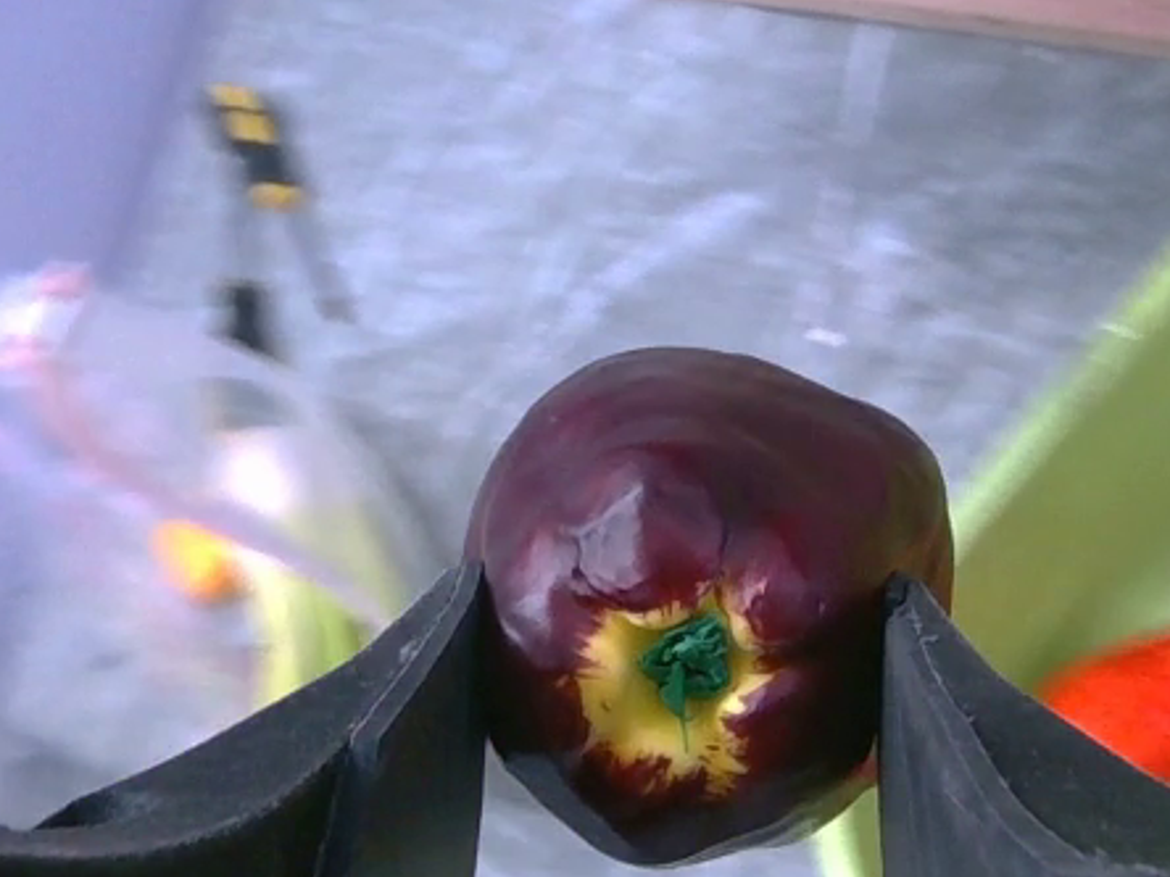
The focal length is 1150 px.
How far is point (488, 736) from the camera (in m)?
0.129
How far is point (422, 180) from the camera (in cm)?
57.1
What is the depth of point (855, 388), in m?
0.398
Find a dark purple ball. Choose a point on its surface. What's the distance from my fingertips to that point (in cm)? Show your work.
Where the fingertips would meet: at (693, 599), depth ~ 14.9 cm
Dark purple ball: at (707, 593), depth ~ 12.6 cm
Forward = object depth - fingertip depth = 12.6 - 14.9 = -2.3 cm
Right of the fingertips ~ 0.2 cm
Down from the fingertips ~ -0.3 cm
Straight-line distance = sqrt(forward**2 + right**2 + down**2) = sqrt((-2.3)**2 + 0.2**2 + (-0.3)**2) = 2.3 cm
